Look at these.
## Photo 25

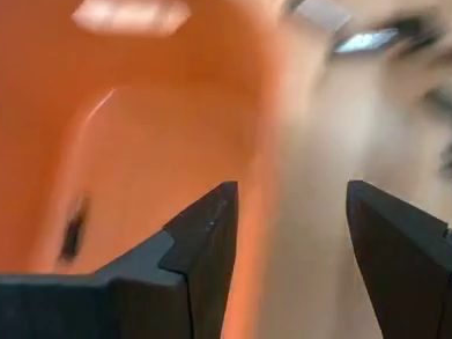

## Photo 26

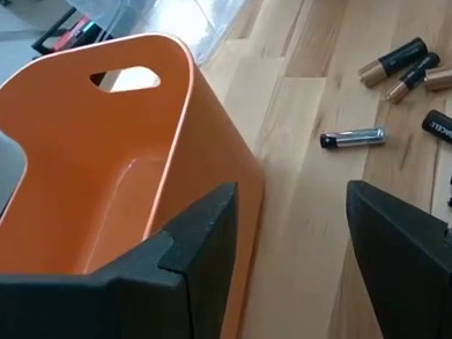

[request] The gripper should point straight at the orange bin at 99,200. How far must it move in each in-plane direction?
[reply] left by 6 inches; down by 4 inches
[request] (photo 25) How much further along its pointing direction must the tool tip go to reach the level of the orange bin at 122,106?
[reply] 7 inches
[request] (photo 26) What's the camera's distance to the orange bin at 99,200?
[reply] 13 inches
